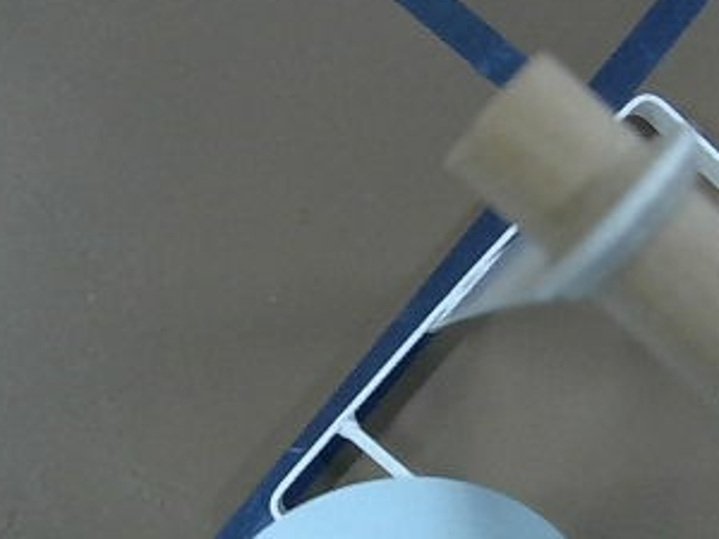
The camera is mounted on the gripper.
The camera depth at pixel x=585, y=264 is 119 mm.
The camera depth at pixel x=51, y=240 is 271 mm.
The camera depth at pixel x=116, y=41 is 276 mm.
The camera depth at pixel x=485, y=360 is 267 mm.
